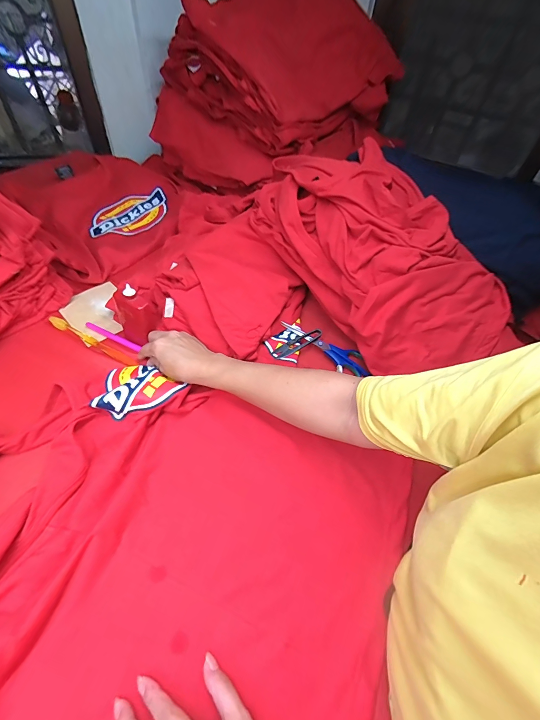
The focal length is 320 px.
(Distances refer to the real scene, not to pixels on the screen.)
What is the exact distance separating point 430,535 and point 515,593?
76 mm

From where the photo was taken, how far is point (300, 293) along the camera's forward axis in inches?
23.88

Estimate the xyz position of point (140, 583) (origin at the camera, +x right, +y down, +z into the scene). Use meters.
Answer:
(-0.140, 0.242, 0.344)

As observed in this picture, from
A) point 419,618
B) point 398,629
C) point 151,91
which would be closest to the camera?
point 419,618

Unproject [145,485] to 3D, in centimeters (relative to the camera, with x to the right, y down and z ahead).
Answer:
(-15.6, 15.7, 39.9)

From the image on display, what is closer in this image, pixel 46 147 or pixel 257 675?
pixel 257 675

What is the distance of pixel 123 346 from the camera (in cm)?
52.9

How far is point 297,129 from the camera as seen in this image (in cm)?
77.2

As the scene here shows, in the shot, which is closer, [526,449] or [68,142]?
[526,449]

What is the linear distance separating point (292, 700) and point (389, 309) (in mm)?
485

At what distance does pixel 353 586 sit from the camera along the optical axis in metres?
0.37

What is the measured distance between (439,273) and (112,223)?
0.69m

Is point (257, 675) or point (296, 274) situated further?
point (296, 274)

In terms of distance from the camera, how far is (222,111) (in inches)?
29.36

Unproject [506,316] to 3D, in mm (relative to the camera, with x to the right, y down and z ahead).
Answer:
(381, -70, 514)

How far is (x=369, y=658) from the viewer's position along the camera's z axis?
0.34 meters

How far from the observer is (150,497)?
0.39 m

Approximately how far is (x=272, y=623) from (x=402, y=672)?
0.437 feet

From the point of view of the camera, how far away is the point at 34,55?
0.97 m

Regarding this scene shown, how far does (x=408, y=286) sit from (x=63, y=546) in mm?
565

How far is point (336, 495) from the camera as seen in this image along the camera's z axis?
1.421 feet

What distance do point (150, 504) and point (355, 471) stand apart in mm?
271

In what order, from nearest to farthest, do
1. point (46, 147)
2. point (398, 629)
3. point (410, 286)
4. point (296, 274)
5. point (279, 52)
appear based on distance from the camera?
point (398, 629)
point (410, 286)
point (296, 274)
point (279, 52)
point (46, 147)
